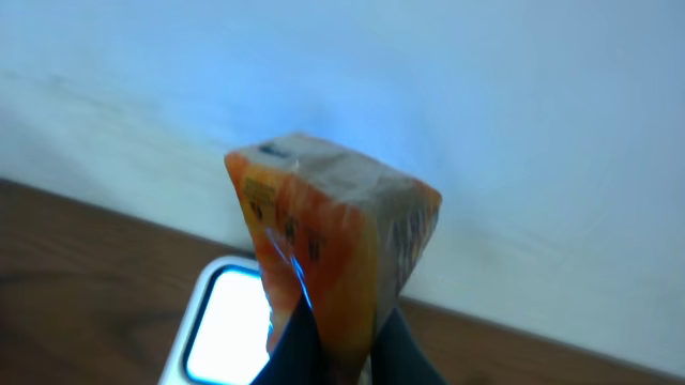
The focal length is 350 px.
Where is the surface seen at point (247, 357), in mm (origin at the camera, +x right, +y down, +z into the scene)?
(-65, 119, 247)

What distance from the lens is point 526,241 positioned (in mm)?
303

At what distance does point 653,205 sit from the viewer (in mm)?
258

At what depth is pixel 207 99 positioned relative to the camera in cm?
23.6

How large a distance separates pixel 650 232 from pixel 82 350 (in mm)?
467

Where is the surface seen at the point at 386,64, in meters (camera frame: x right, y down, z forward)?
(0.028, -0.075, 0.205)

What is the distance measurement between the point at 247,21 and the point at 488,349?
40.6cm

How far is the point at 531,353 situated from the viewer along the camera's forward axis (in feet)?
1.338

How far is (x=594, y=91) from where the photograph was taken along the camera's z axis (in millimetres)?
202

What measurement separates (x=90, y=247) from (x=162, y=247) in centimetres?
6.3

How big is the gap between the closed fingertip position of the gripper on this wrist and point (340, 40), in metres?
0.159

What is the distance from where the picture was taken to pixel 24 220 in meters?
0.324

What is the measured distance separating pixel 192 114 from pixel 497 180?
8.93 inches

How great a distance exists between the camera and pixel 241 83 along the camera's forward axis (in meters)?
0.225

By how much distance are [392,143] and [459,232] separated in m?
0.115

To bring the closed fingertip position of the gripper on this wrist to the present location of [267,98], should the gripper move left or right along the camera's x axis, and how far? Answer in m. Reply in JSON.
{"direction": "left", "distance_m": 0.048}

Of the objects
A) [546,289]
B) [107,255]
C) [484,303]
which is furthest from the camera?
[484,303]

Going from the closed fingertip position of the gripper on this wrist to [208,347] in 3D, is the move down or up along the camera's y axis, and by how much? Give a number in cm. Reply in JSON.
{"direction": "down", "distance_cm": 7.5}

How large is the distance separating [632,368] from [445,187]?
16.23 inches

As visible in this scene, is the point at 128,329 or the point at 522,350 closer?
the point at 128,329

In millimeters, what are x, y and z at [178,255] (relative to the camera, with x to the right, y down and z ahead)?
(-162, 64, 348)

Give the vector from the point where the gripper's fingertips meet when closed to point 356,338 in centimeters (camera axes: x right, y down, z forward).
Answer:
(0.4, -0.4, -2.1)

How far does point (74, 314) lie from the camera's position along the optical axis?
290mm

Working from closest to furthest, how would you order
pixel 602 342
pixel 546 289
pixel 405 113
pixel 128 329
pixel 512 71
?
pixel 512 71
pixel 405 113
pixel 128 329
pixel 546 289
pixel 602 342

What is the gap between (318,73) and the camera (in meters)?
0.214

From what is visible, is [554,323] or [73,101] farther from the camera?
[554,323]

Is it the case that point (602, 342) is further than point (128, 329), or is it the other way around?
point (602, 342)
